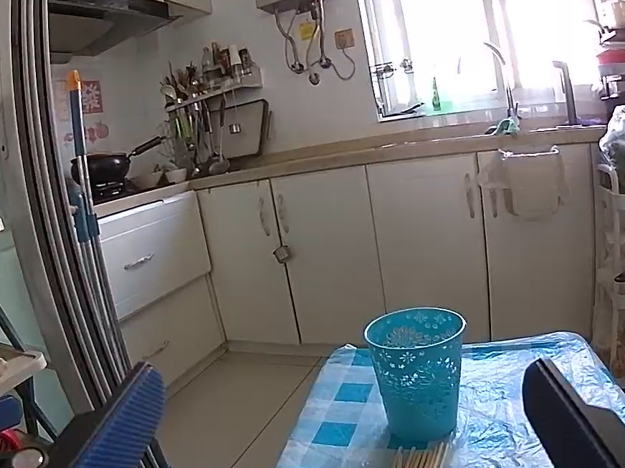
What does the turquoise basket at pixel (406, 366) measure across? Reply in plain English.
Just about 4.4 in.
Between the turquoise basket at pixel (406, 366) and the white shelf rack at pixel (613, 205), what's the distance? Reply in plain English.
Estimated: 32.6 in.
